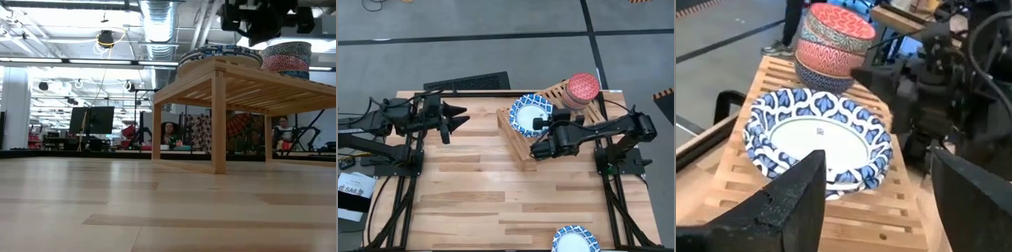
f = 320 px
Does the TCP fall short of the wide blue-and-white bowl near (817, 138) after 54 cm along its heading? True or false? False.
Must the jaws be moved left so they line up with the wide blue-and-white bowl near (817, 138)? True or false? True.
